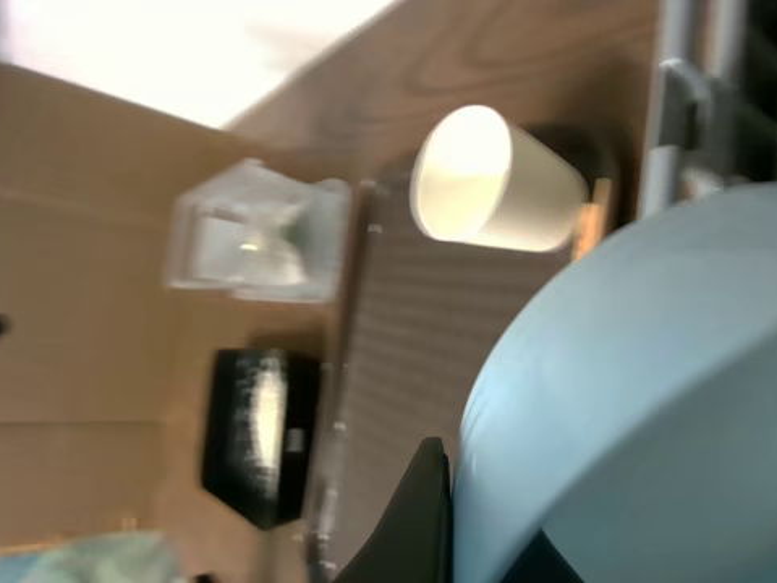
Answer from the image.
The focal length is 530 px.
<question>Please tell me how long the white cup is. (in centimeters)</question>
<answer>10.2</answer>
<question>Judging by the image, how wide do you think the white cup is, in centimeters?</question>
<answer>6.4</answer>
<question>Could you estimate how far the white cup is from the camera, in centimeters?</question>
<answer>26.1</answer>
